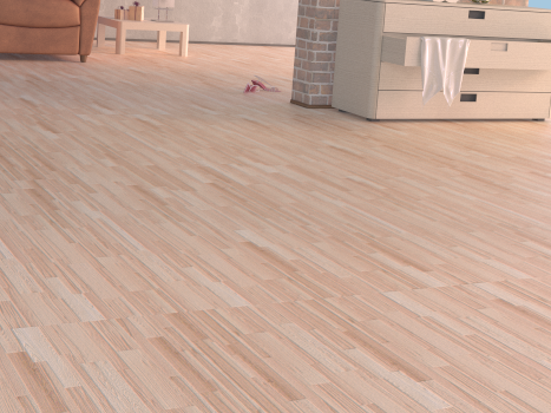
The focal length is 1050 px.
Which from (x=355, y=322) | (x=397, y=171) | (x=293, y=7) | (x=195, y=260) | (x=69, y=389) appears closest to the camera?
(x=69, y=389)

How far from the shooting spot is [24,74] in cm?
603

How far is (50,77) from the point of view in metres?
6.01

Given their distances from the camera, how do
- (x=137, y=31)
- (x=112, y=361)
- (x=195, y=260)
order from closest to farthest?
(x=112, y=361), (x=195, y=260), (x=137, y=31)

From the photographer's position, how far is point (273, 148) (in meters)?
4.27

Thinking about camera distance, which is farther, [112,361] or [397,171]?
[397,171]

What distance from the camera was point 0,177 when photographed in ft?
11.2

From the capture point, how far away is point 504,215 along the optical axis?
3.36 metres

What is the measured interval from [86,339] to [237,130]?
265cm

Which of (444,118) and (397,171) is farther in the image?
(444,118)

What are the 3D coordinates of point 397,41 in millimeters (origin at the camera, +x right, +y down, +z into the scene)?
(585, -792, 4974)

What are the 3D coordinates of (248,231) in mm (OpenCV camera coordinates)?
(-75, 69, 2945)

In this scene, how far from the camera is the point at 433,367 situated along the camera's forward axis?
204cm

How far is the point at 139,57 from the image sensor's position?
296 inches

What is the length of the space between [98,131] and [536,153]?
190cm

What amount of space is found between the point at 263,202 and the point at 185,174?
45 cm

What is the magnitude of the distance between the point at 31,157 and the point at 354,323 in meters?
1.86

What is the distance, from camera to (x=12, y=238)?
2721 millimetres

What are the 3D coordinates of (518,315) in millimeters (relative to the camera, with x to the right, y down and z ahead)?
(553, 248, 2381)

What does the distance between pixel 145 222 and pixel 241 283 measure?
0.59 m

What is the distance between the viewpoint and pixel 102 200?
3.20 m

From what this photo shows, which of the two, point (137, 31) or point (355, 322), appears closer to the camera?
point (355, 322)

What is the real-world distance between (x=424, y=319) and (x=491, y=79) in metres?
3.35
